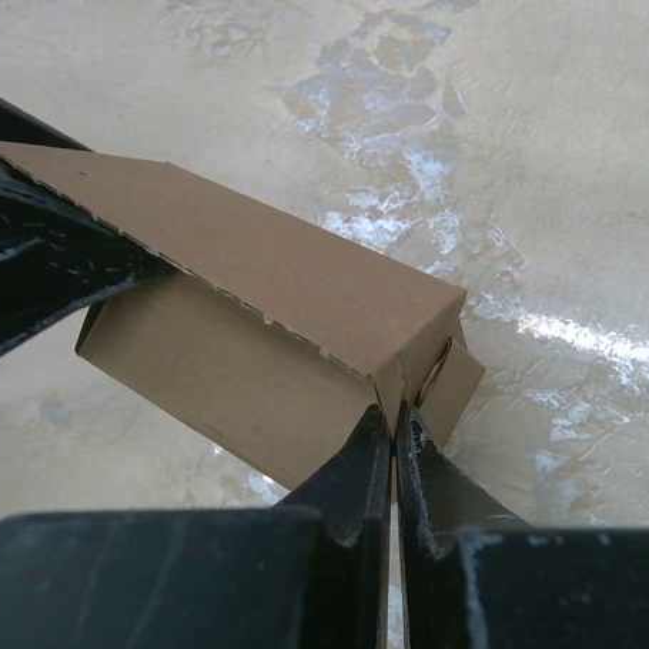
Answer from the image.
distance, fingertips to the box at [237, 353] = 0.05 meters
